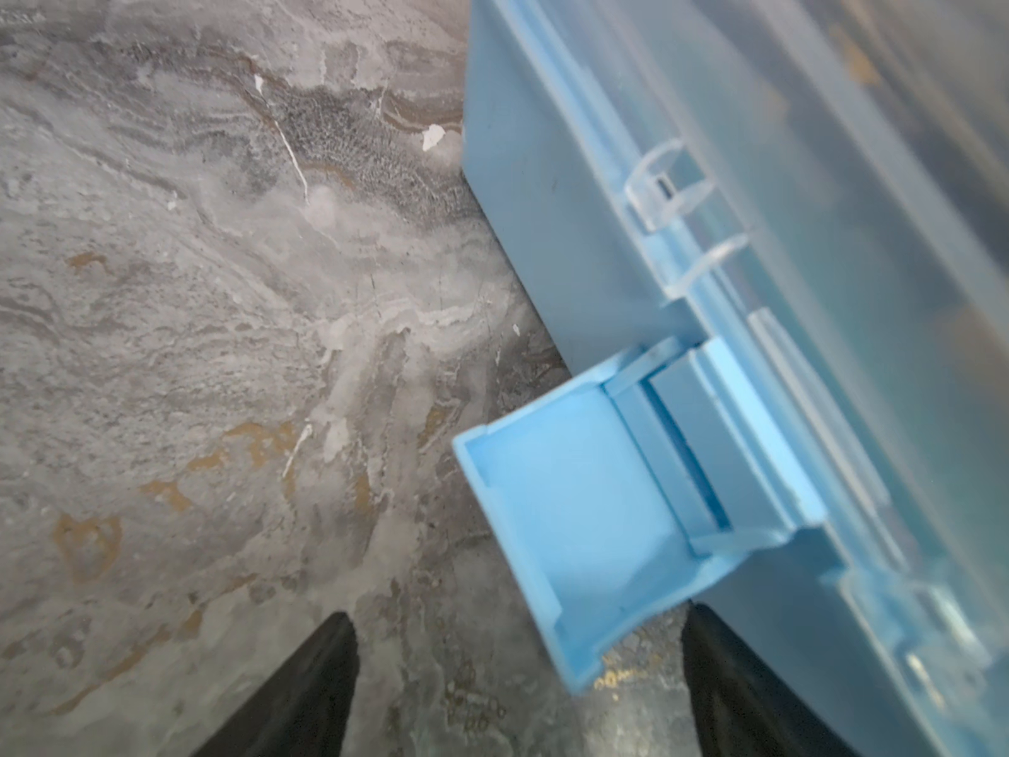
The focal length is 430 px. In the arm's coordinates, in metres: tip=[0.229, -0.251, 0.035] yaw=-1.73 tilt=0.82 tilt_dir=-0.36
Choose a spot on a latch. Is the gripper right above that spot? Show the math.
Latch: pixel (580, 511)
Going straight down, the gripper lands at: (516, 635)
Gap right in the image ≈ 0.011 m
Gap up in the image ≈ 0.024 m
Image right, in the arm's axes = (cos(yaw), sin(yaw)) = (cos(-1.73), sin(-1.73)) = (-0.159, -0.987)
Image up, in the arm's axes = (-sin(yaw), cos(yaw)) = (0.987, -0.159)
Move = gap right × image right + gap up × image up = 0.011 × (-0.159, -0.987) + 0.024 × (0.987, -0.159) = (0.022, -0.015) m
Goal = tip + move = (0.229, -0.251) + (0.022, -0.015) = (0.251, -0.266) m
Length of the move = √(0.022² + (-0.015)²) = 0.027 m
Lined up (within 0.02 m)? 0.027 ≥ 0.02, so no
